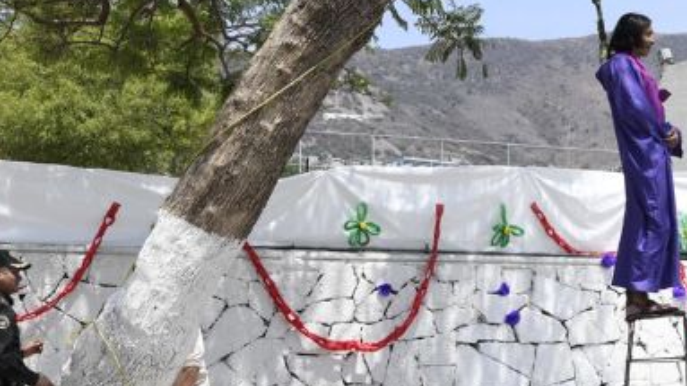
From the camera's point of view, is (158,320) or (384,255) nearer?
(158,320)

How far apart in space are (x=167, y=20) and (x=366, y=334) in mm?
6666

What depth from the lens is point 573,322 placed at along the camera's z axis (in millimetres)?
11204

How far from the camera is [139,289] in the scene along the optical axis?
6.03m

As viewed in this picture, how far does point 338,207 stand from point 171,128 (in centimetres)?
1625

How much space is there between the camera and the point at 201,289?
20.0 feet

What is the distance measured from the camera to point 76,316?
9.55 meters

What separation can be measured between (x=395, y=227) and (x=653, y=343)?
3.18m

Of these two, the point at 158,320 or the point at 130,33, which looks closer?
the point at 158,320

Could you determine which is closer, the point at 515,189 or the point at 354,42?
the point at 354,42

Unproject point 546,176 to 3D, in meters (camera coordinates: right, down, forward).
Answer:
(2.14, -0.17, 11.33)

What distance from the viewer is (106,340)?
19.8 ft

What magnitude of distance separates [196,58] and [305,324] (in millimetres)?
3658

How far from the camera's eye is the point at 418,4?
11.0m

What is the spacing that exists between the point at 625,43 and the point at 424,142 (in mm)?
16625

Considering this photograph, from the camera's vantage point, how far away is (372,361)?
10.4 m

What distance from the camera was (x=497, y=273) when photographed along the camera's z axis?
10983 millimetres

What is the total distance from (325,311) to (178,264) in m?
4.43

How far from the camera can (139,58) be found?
1211 cm

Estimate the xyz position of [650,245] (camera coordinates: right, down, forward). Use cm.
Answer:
(160, 27, 560)

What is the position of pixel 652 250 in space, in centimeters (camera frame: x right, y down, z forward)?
(161, 30, 558)
